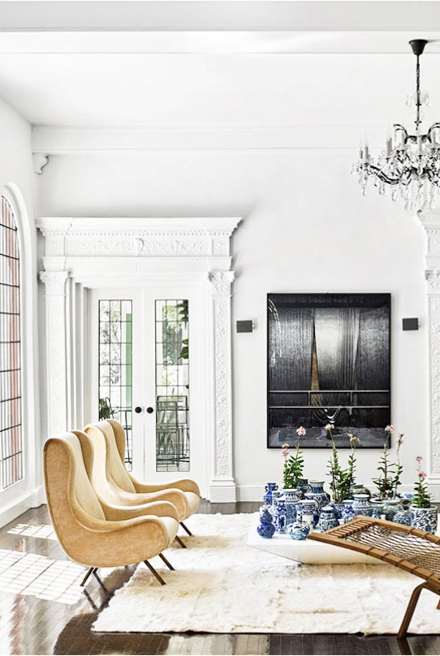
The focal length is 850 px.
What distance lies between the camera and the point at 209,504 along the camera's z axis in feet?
27.2

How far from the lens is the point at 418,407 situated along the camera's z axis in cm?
845

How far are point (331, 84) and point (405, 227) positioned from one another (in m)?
1.91

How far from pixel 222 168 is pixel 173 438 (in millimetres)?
2774

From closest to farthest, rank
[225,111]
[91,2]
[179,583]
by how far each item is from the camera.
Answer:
[91,2], [179,583], [225,111]

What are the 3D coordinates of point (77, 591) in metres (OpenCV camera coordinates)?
(-0.89, 1.65, 5.32)

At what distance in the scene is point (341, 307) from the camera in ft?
27.7

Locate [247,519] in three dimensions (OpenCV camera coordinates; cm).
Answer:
(24, 168, 743)

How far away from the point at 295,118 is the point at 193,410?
306 cm

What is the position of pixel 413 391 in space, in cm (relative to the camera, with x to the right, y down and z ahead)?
(193, 63, 845)

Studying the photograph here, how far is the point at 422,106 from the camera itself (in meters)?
7.70

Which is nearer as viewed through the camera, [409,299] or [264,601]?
[264,601]

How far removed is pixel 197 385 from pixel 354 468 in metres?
1.78

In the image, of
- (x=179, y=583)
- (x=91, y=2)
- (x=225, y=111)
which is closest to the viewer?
(x=91, y=2)

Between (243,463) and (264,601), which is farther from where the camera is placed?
(243,463)

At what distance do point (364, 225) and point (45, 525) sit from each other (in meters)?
4.17

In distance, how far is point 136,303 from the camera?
8.71 m

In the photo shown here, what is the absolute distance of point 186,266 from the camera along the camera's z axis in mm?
8430

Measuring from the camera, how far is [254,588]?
5242 millimetres

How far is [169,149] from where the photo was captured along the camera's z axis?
8445 millimetres

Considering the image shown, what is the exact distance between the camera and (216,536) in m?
6.75

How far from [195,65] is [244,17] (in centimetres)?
210
